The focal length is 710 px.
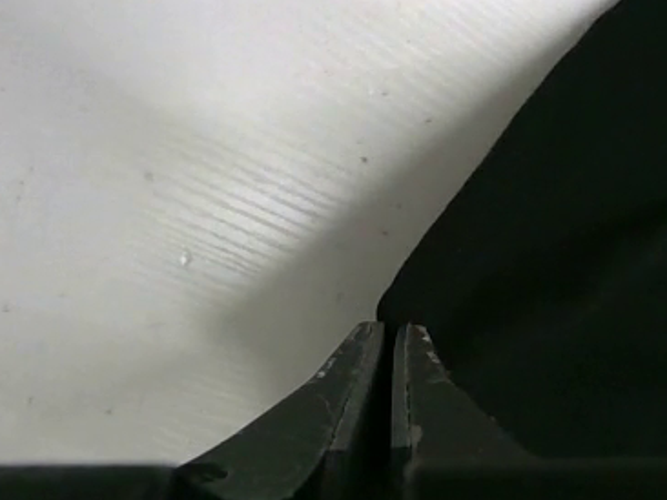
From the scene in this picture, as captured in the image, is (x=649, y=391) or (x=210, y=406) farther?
(x=649, y=391)

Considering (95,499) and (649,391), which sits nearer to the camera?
(95,499)

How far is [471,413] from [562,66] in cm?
20.6

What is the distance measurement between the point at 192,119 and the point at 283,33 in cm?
4.1

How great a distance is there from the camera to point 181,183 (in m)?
0.21

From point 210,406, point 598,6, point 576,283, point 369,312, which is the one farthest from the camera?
point 598,6

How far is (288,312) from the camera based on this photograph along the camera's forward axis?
0.22 meters

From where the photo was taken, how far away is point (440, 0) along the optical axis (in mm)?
248

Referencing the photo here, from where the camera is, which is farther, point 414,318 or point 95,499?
point 414,318

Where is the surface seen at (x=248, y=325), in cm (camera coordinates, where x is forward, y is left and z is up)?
(21.4, 2.4, -2.2)

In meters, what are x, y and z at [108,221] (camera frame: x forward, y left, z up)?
(0.202, 0.061, 0.008)

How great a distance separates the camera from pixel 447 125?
24.5 cm

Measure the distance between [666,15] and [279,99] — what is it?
176mm

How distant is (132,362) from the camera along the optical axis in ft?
0.66

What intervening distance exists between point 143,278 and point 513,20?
0.16 m

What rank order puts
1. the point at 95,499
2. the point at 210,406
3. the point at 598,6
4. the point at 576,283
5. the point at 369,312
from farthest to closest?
the point at 598,6, the point at 576,283, the point at 369,312, the point at 210,406, the point at 95,499

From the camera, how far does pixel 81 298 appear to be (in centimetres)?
19.7

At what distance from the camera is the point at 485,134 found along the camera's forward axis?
251mm

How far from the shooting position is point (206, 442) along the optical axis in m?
0.21

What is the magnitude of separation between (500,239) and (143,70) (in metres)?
0.13

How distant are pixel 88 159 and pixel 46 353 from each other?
0.05m

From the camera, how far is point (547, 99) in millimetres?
260

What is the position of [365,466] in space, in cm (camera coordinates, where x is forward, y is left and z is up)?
(10.2, -0.5, -3.1)
